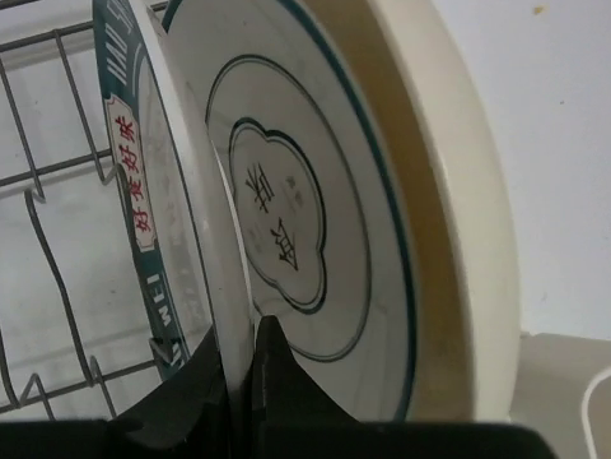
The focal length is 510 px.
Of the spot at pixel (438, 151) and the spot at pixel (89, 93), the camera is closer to the spot at pixel (438, 151).
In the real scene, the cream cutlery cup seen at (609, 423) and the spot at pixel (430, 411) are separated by 12.1 centimetres, point to point.
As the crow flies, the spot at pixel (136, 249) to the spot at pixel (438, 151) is 18.0 centimetres.
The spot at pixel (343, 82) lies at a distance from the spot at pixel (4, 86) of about 22.4 centimetres.
